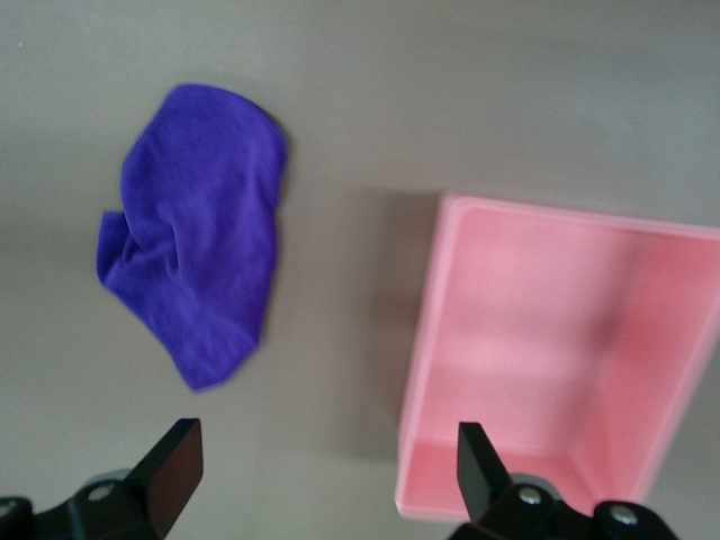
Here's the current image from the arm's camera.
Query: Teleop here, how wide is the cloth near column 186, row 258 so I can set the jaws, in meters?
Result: 0.179
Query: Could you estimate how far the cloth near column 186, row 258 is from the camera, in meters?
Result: 0.432
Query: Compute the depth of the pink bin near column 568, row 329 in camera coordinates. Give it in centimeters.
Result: 47.1
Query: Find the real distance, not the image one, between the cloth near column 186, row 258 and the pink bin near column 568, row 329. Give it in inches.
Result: 16.1
